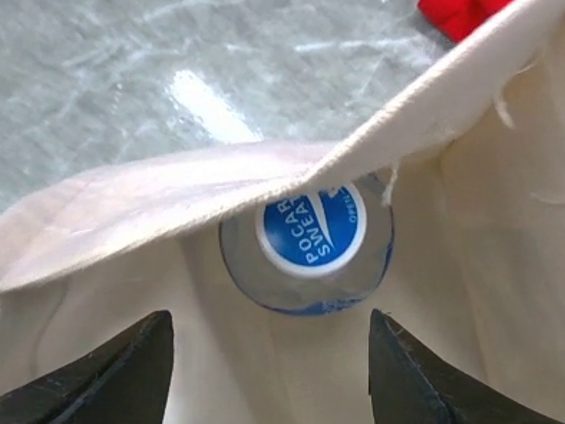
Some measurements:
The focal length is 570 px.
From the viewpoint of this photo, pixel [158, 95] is 369 mm away.
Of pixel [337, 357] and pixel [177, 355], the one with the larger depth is pixel [337, 357].
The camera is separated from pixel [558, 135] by 140 mm.
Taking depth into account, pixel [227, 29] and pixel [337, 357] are 220 mm apart.
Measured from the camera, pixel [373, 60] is 368 mm away.
